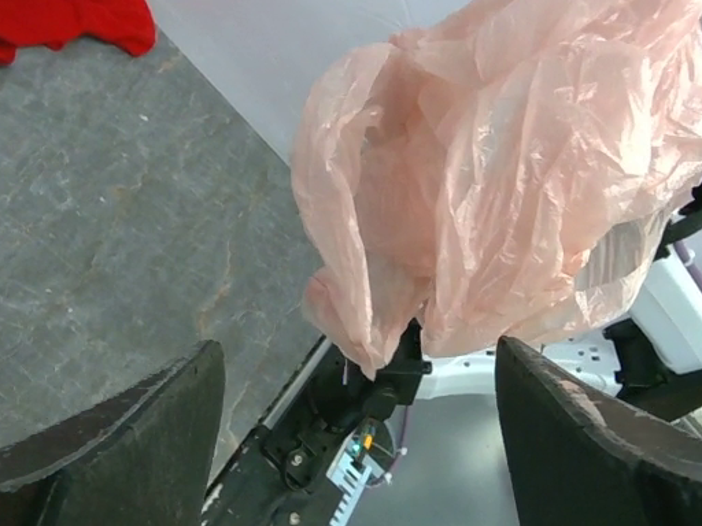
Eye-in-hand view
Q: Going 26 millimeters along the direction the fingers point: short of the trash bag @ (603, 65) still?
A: yes
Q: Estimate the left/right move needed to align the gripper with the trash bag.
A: right: 64 millimeters
